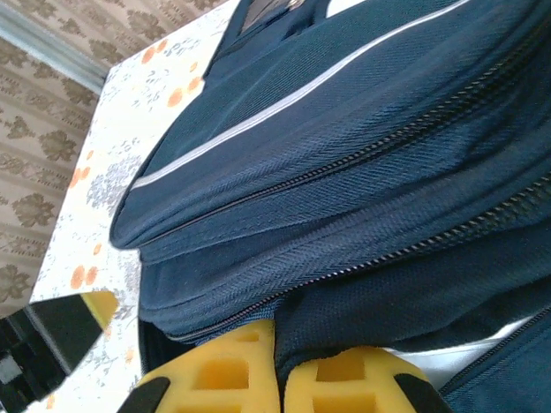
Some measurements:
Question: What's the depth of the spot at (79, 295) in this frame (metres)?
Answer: About 0.269 metres from the camera.

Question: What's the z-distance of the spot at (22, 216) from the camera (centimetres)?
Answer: 64.9 centimetres from the camera.

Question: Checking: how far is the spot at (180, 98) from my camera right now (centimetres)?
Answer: About 50.5 centimetres.

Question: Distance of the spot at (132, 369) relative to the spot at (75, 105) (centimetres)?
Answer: 60.9 centimetres

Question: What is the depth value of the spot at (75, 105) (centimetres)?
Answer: Depth: 74.2 centimetres.

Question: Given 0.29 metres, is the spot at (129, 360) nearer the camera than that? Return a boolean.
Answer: false

